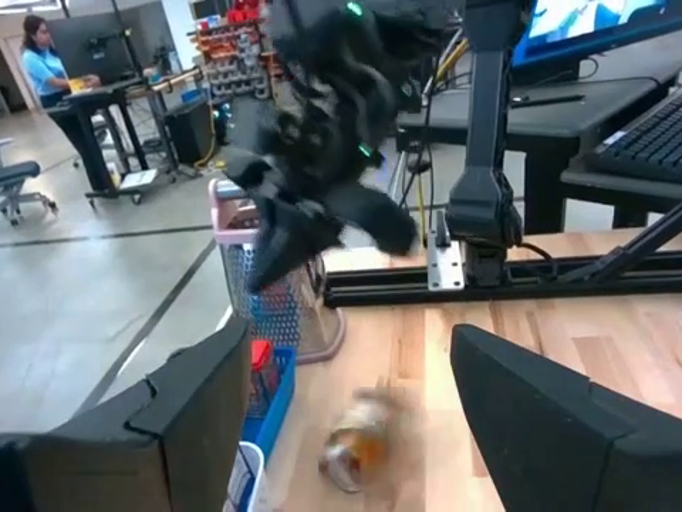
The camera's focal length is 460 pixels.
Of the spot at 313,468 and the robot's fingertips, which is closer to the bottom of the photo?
the spot at 313,468
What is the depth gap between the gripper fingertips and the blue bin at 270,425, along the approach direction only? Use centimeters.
29cm
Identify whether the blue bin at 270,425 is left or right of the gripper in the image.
left
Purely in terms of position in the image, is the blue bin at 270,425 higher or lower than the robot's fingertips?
lower
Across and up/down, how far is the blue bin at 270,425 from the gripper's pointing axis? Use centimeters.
left: 5cm, then down: 27cm
